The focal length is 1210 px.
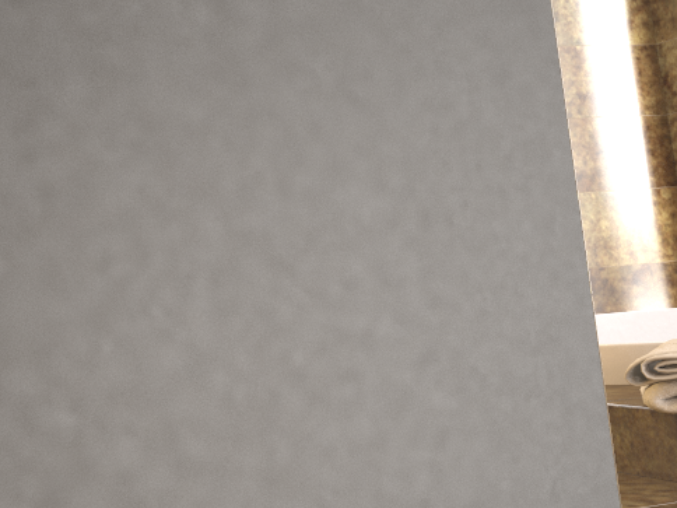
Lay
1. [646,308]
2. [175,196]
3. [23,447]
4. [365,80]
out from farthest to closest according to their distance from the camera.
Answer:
[646,308] > [365,80] > [175,196] > [23,447]

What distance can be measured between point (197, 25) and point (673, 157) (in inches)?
211

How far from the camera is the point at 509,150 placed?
4.21 ft

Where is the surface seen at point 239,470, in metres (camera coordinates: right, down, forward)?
(-0.09, 0.19, 1.14)

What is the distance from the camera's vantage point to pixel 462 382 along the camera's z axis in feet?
4.08

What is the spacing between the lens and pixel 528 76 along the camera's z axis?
1.30 metres

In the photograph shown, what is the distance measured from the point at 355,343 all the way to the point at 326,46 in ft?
0.96

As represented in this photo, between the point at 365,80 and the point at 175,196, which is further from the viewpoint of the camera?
the point at 365,80

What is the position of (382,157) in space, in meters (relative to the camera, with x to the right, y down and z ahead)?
(0.04, -0.10, 1.22)

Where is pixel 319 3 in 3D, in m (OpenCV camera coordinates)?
(-0.02, -0.25, 1.20)

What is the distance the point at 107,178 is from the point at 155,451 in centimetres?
25

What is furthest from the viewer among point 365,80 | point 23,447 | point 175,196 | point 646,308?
point 646,308

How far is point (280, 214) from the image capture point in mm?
1172

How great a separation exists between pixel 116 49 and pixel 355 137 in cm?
26

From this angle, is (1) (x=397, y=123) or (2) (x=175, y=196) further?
(1) (x=397, y=123)

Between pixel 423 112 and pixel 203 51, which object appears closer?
pixel 203 51

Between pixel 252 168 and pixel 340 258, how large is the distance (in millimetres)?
123

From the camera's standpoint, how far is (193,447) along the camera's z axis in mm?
1124

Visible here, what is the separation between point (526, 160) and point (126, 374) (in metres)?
0.48

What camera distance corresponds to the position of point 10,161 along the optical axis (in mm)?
1065

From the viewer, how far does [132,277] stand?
3.63ft

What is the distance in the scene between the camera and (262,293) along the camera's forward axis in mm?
1159

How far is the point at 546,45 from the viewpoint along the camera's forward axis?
1312 millimetres
